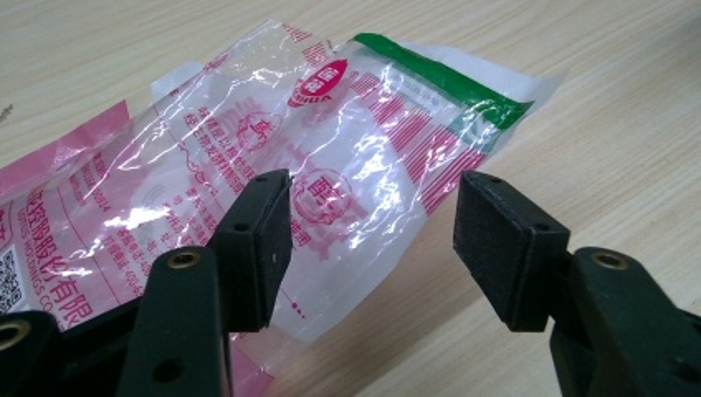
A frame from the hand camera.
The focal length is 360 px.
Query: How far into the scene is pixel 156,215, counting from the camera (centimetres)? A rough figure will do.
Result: Roughly 13cm.
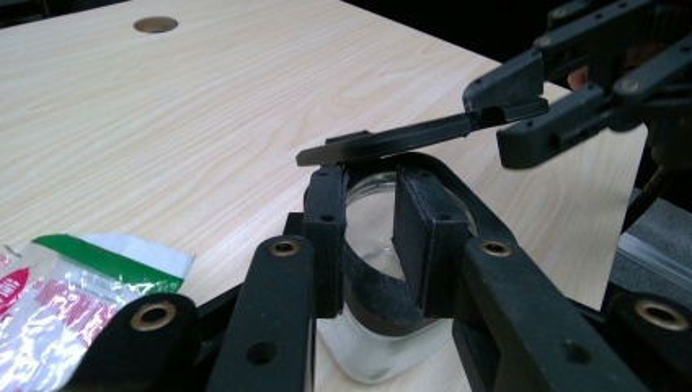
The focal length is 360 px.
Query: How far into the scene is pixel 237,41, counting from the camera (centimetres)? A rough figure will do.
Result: Roughly 41cm.
